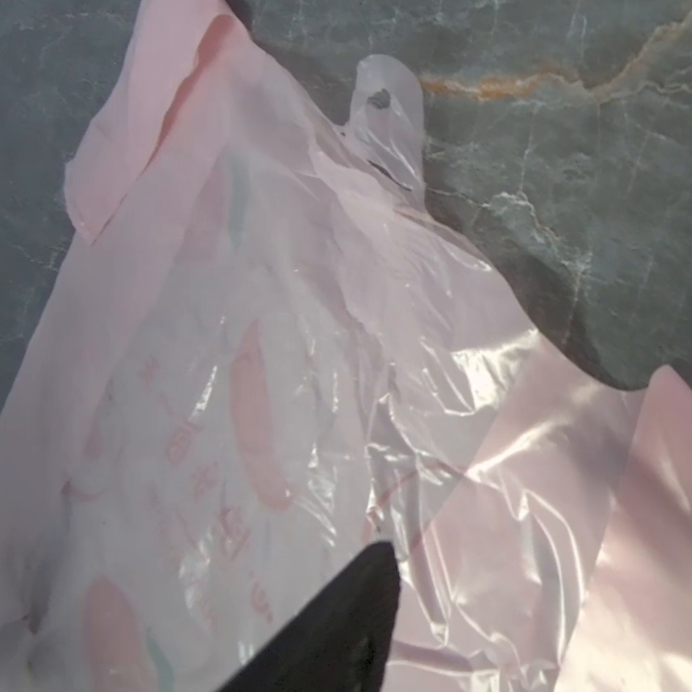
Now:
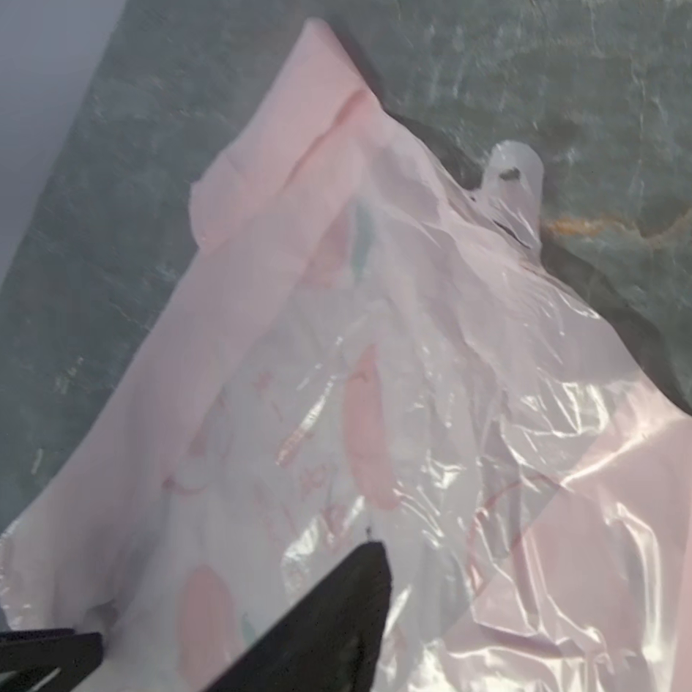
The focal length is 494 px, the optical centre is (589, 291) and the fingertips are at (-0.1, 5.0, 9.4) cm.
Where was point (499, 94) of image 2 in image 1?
out of view
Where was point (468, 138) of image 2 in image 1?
out of view
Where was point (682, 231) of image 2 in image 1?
[635, 75]
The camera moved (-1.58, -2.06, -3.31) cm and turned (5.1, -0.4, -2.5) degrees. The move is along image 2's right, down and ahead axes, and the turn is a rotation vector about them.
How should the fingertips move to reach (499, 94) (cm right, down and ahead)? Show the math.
Match in image 1: out of view, so can't triangulate
Depth ≈ 20.3 cm
Right of the camera ≈ -3.7 cm
Down from the camera ≈ -7.6 cm
From the fingertips = (right, down, depth) - fingertips = (-3.7, -7.6, 20.3) - (-0.1, 5.0, 9.4) = (-3.6, -12.6, 10.9) cm
If I closed now, would that point be between the fingertips? no
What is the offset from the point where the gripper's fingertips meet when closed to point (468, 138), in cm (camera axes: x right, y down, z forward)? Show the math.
Match in image 1: out of view, so can't triangulate
Depth ≈ 20.6 cm
Right of the camera ≈ -5.1 cm
Down from the camera ≈ -6.0 cm
From the fingertips = (right, down, depth) - fingertips = (-5.1, -6.0, 20.6) - (-0.1, 5.0, 9.4) = (-5.0, -11.0, 11.2) cm
If I closed now, would that point be between the fingertips? no
